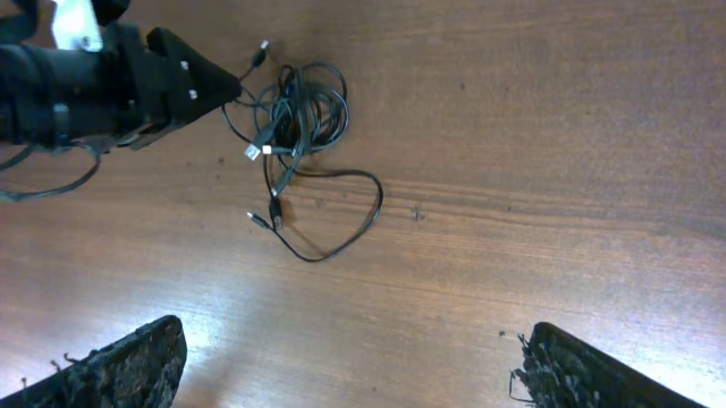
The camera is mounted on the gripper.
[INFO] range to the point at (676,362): 289 mm
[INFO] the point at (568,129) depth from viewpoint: 315 mm
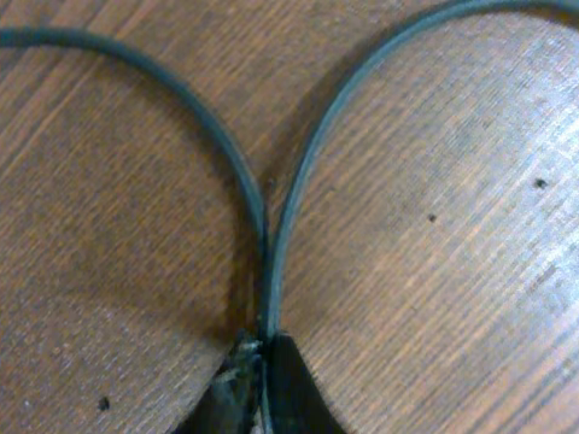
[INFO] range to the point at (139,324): 97 mm
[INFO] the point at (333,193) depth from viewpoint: 97 mm
